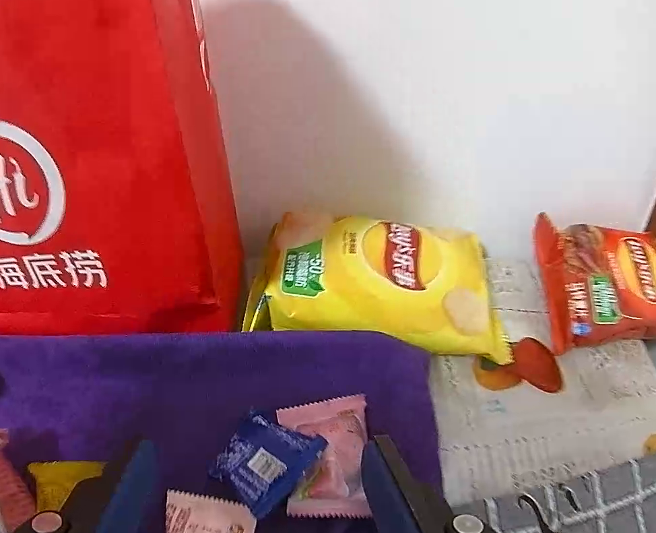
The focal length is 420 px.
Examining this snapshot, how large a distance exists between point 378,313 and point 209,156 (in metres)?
0.14

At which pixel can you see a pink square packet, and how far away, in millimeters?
[334,458], 206 millimeters

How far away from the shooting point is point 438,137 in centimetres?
31.9

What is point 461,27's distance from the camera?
0.26 metres

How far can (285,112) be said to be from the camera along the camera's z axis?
29.7 cm

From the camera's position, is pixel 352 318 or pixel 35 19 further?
pixel 352 318

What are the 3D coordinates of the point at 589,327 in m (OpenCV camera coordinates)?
(0.221, 0.039, 0.294)

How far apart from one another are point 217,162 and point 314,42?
114 millimetres

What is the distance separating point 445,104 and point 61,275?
30.1 cm

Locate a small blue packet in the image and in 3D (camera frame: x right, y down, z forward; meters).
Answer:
(267,465), at (-0.029, 0.101, 0.192)

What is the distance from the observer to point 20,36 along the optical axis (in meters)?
0.12

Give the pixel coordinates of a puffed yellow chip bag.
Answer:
[391, 283]

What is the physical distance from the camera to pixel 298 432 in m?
0.21

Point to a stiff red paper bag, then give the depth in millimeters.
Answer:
(61,162), 169 millimeters

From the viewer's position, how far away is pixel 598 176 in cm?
34.7

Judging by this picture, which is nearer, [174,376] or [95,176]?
[95,176]

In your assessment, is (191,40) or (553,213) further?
(553,213)

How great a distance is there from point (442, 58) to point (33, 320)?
356mm

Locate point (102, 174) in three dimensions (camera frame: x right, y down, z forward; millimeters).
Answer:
(-106, -48, 177)

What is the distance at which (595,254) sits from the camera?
1.045ft

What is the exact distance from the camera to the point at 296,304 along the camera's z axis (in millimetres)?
267
